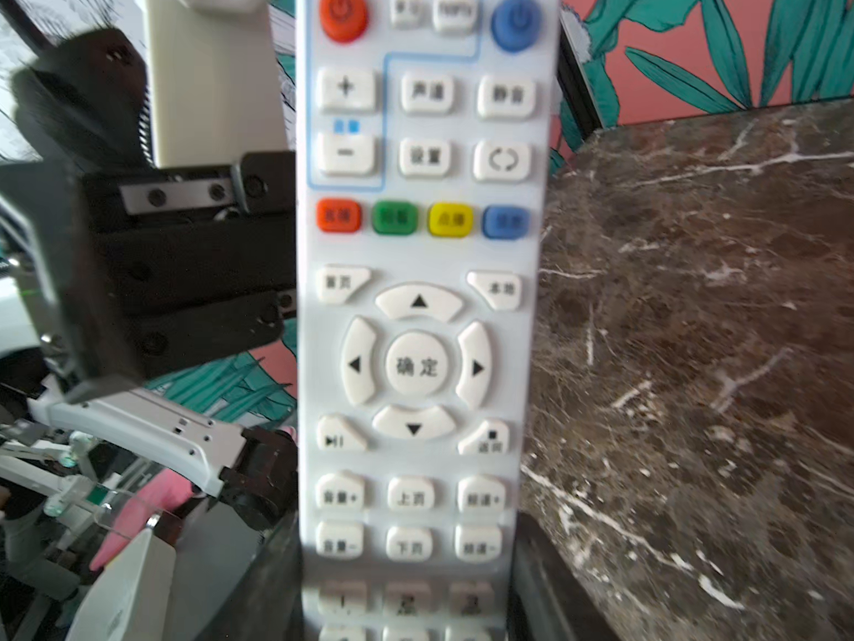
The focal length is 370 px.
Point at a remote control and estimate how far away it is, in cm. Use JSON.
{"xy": [426, 57], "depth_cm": 6.3}
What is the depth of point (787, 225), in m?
0.349
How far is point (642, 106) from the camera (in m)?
0.643
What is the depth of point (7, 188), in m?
0.089
